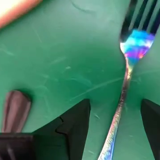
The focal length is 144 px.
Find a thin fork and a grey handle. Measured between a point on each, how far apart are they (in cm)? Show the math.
Thin fork: at (124, 89), depth ≈ 11.0 cm
Grey handle: at (14, 110), depth ≈ 11.1 cm
Difference across the image ≈ 8.7 cm
Depth difference = 11.1 − 11.0 = 0.1 cm
Straight-line distance = √(difference across the image² + depth difference²) = √(8.7² + 0.1²) = 8.7 cm
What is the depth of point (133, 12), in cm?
9.8
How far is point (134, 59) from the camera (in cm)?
10.3
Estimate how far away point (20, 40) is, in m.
0.102
